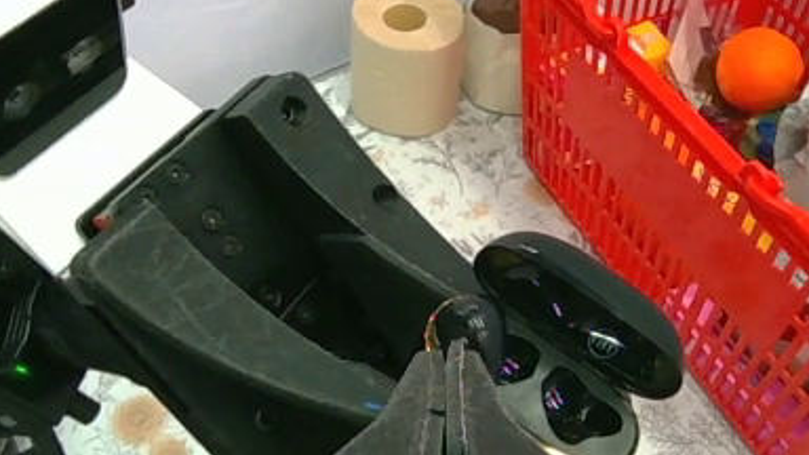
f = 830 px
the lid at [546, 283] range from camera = 7.2 inches.
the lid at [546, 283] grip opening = 0.8 inches.
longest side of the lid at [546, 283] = 2.0 inches.
